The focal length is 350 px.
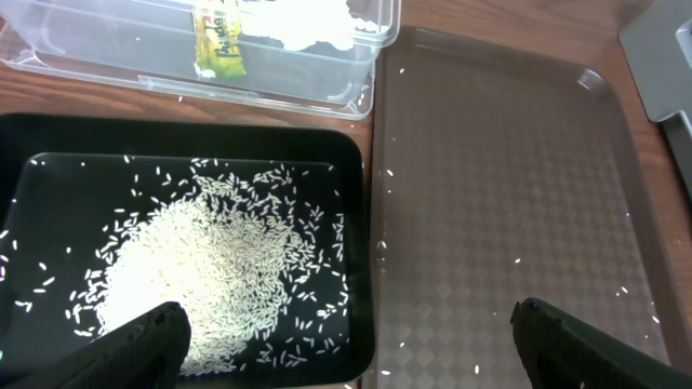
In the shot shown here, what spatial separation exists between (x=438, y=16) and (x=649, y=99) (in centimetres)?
28.7

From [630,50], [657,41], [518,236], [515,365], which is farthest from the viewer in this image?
[630,50]

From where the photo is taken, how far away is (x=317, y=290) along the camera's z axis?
27.7 centimetres

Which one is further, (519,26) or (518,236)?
(519,26)

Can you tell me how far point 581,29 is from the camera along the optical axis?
48.1 cm

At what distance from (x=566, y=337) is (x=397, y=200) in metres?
0.247

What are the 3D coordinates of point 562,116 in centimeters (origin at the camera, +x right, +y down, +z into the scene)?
(24.9, -9.2, 40.6)

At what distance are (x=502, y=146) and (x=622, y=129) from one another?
0.570 ft

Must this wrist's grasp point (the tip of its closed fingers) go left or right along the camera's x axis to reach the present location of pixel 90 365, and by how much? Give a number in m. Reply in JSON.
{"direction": "left", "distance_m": 0.045}

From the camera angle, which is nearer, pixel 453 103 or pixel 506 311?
pixel 506 311

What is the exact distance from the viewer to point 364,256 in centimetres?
27.9

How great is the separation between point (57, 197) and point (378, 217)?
0.253m

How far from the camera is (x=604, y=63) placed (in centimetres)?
46.3

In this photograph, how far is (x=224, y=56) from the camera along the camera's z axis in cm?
29.1

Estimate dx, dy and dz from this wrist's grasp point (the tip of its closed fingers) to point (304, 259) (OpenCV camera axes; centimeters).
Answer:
(-3.5, 1.8, 18.8)

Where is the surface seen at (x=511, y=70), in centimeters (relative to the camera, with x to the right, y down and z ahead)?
(19.5, -14.9, 41.8)

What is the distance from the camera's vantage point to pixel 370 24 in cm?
26.5

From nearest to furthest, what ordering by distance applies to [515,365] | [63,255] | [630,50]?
[63,255], [515,365], [630,50]

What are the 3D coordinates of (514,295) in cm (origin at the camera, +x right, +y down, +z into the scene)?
(14.5, 8.8, 30.7)

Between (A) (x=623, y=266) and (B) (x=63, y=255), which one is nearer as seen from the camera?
(B) (x=63, y=255)

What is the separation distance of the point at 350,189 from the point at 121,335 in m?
0.245

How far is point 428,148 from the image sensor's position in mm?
349

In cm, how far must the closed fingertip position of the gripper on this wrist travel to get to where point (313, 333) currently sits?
18.5

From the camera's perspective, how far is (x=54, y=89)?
29.9 cm

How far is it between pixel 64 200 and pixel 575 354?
1.075 ft

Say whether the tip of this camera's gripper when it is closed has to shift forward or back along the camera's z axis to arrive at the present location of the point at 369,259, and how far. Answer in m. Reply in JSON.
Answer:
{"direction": "forward", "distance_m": 0.179}

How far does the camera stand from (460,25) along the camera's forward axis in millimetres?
436
